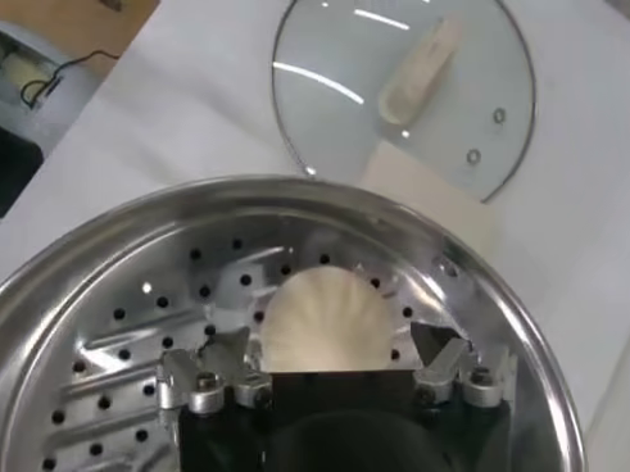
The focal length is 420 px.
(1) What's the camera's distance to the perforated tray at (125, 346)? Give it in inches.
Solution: Maybe 9.5 inches.
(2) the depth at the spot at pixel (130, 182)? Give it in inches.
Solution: About 15.3 inches.
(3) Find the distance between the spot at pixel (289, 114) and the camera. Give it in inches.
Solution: The spot at pixel (289, 114) sits about 16.3 inches away.
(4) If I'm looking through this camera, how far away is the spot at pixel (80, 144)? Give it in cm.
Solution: 38.6 centimeters or so.
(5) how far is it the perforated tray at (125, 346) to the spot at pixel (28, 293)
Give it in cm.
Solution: They're about 6.8 centimeters apart.
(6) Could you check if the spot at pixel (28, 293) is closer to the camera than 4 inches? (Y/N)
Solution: N.
